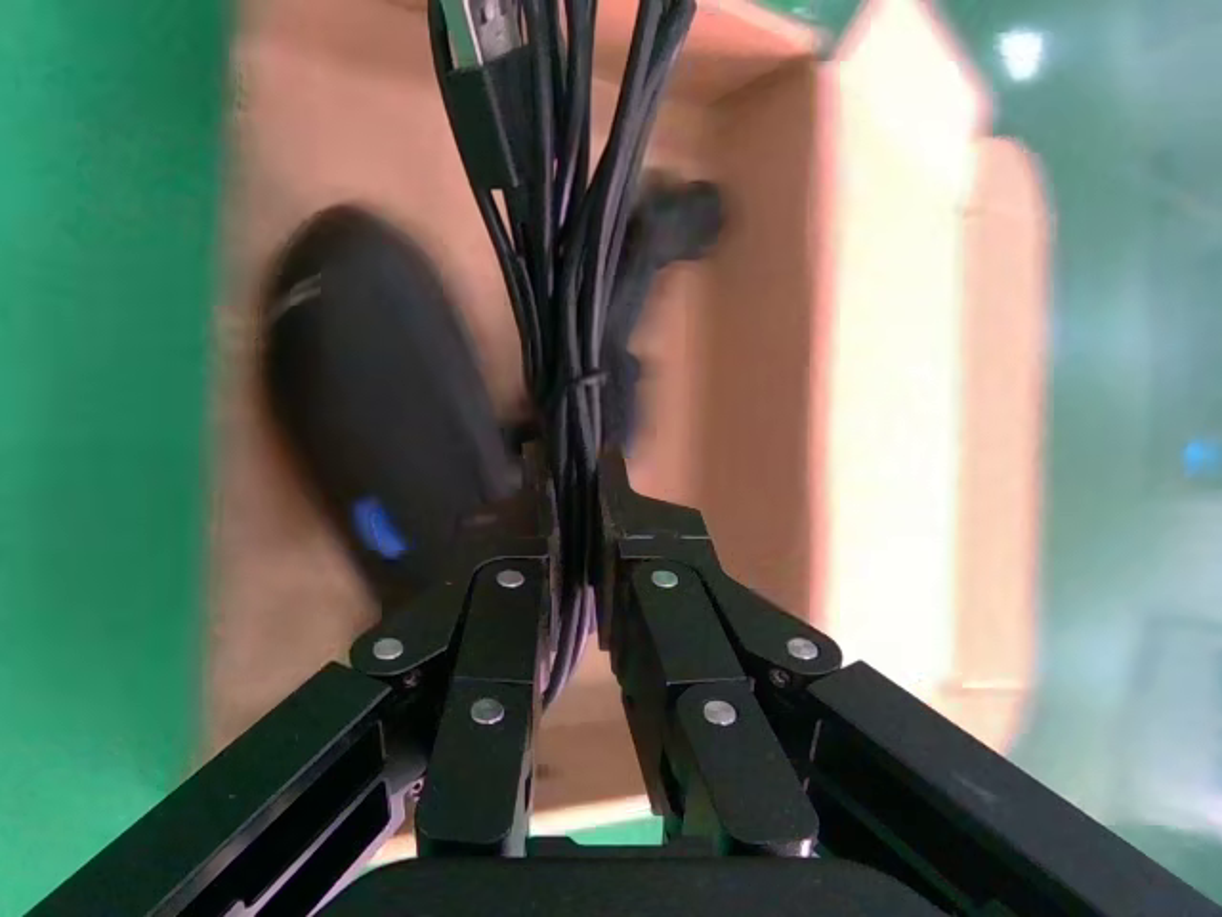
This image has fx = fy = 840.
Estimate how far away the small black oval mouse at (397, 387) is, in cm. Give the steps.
Real span ≈ 5.8 cm
Endpoints: (289, 448), (470, 346)
Span in the image = √((470 − 289)² + (448 − 346)²) = 208 px
Distance from the camera = focal length × real span / span in the image = 840 × 5.8 / 208 = 23.4 cm
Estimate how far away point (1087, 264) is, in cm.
43.9
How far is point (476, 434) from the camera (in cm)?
23.6
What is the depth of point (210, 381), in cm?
21.9
